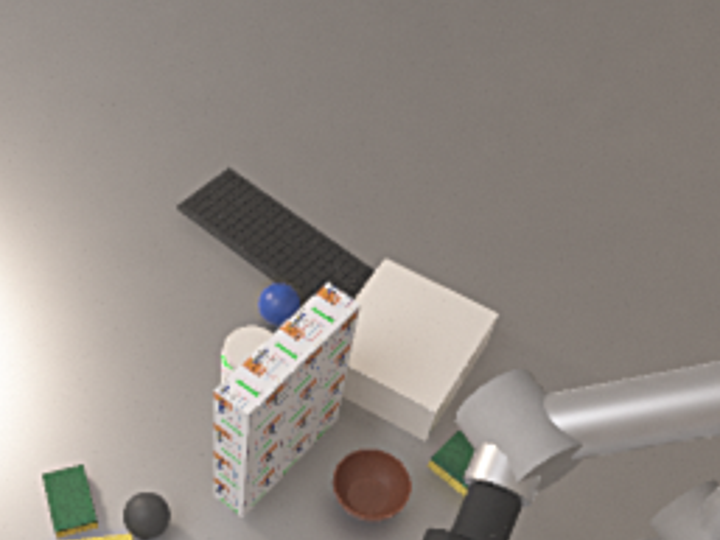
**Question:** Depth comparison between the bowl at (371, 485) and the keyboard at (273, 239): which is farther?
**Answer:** the keyboard

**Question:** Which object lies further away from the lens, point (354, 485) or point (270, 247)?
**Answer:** point (270, 247)

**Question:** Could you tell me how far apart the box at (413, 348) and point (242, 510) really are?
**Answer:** 0.36 m

